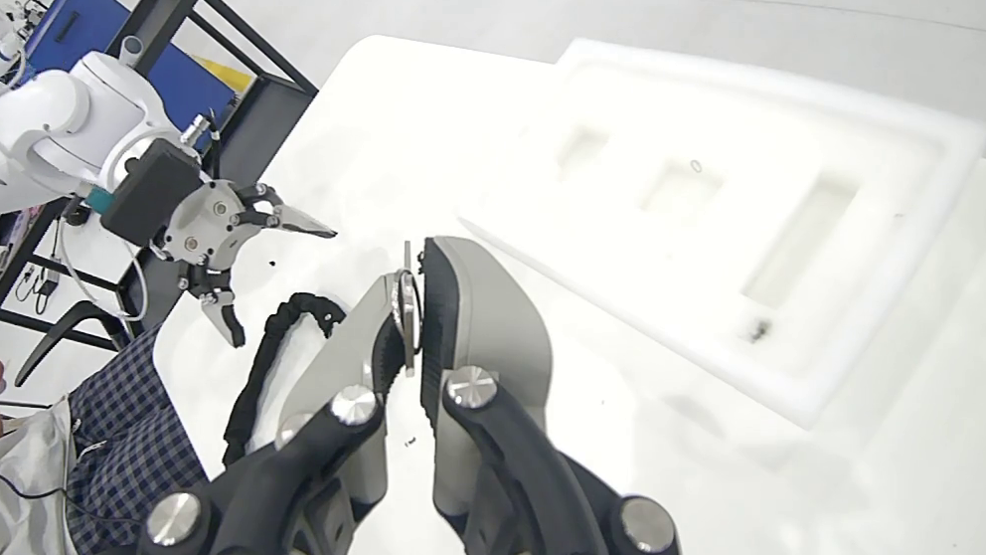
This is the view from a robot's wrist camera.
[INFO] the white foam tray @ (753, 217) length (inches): 11.8
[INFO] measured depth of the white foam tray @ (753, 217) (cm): 31.1
